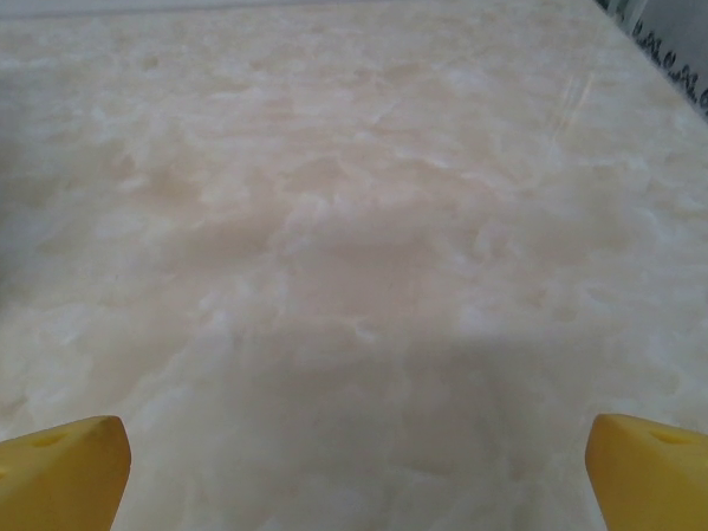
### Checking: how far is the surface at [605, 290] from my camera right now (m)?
About 0.218 m

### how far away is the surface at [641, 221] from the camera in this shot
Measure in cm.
About 24.4 cm

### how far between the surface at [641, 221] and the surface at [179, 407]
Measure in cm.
About 24.3 cm

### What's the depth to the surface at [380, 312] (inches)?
About 8.3 in

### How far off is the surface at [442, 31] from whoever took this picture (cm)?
About 37.0 cm

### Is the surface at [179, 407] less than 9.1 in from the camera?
Yes

